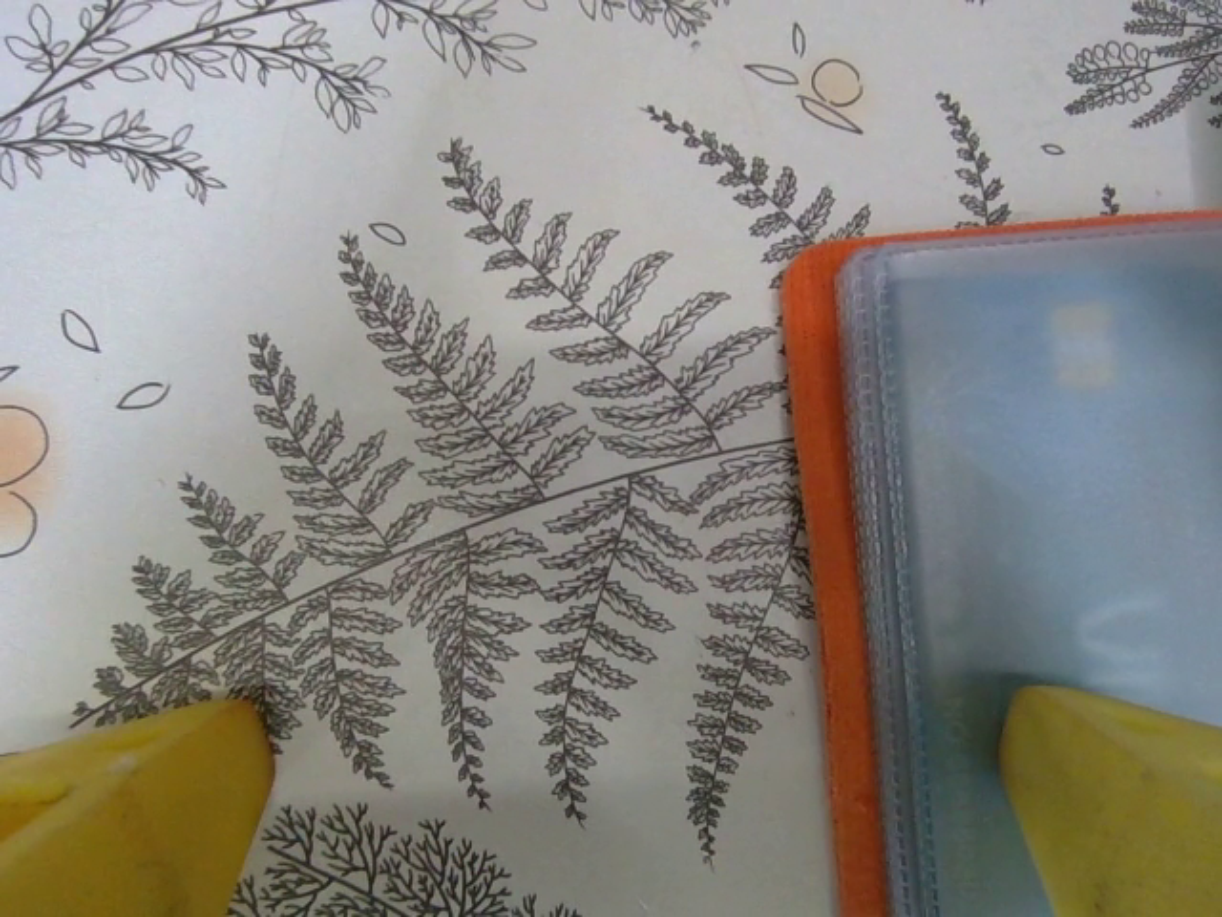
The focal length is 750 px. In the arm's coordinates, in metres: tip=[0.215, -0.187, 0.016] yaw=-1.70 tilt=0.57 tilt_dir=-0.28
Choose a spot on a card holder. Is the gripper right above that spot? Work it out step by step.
Card holder: pixel (825, 575)
Where the gripper would land: (627, 722)
Gap right in the picture ≈ 0.027 m
Gap up in the picture ≈ 0.019 m
Picture right, in the arm's axes = (cos(yaw), sin(yaw)) = (cos(-1.70), sin(-1.70)) = (-0.129, -0.992)
Picture up, in the arm's axes = (-sin(yaw), cos(yaw)) = (0.992, -0.129)
Move = gap right × picture right + gap up × picture up = 0.027 × (-0.129, -0.992) + 0.019 × (0.992, -0.129) = (0.015, -0.029) m
Goal = tip + move = (0.215, -0.187) + (0.015, -0.029) = (0.230, -0.216) m
Distance to move = √(0.015² + (-0.029)²) = 0.033 m
Lined up (within 0.02 m)? 0.033 ≥ 0.02, so no
